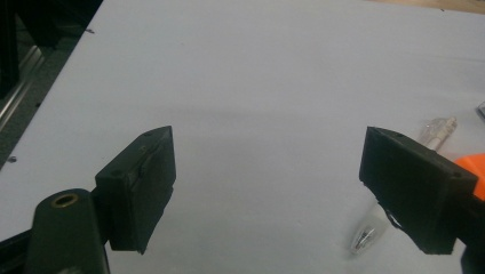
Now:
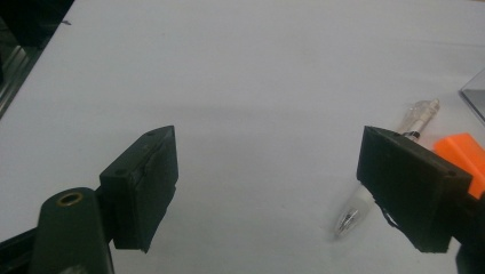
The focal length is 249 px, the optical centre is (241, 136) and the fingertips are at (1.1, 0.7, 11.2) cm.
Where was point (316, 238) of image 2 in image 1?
[330, 253]
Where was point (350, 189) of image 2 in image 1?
[366, 206]
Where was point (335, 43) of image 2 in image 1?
[349, 55]
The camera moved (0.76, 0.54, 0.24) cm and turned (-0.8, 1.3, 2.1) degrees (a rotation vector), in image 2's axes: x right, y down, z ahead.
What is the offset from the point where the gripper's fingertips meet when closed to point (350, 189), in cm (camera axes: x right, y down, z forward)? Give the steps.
Match in image 1: (366, 206)
Lens distortion: small
Corrected for the turn = (366, 206) rotated by (0.8, -1.3, -2.1) degrees = (361, 197)
Disparity in x = 361 - 350 = 11 px
Pixels from centre = 361 - 241 = 120 px
Depth = (focal length * move right - pixels from centre * move ahead) / disparity = (249 * 0.76 - 120 * 0.24) / 11 = (189.24 - 28.8) / 11 = 160.44 / 11 = 14.6 cm
Right of the camera = (x - centre x) * depth / focal length = (350 - 241) * 14.6 / 249 = 6.4 cm
Down from the camera = (y - centre y) * depth / focal length = (189 - 136) * 14.6 / 249 = 3.1 cm
From the fingertips = (right, down, depth) - fingertips = (6.4, 3.1, 14.6) - (1.1, 0.7, 11.2) = (5.3, 2.4, 3.4) cm
If I closed now, would that point be between the fingertips? no
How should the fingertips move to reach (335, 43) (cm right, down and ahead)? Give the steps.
Match in image 1: (349, 55)
Lens distortion: small
Corrected for the turn = (349, 55) rotated by (0.8, -1.3, -2.1) degrees = (340, 48)
Disparity in x = 340 - 335 = 5 px, too small to triangulate
Depth: about 23.2 cm
Right of the camera = (x - centre x) * depth / focal length = (335 - 241) * 23.2 / 249 = 8.8 cm
Down from the camera = (y - centre y) * depth / focal length = (43 - 136) * 23.2 / 249 = -8.7 cm
From the fingertips = (right, down, depth) - fingertips = (8.8, -8.7, 23.2) - (1.1, 0.7, 11.2) = (7.7, -9.4, 12.0) cm
If I closed now, would that point be between the fingertips? no
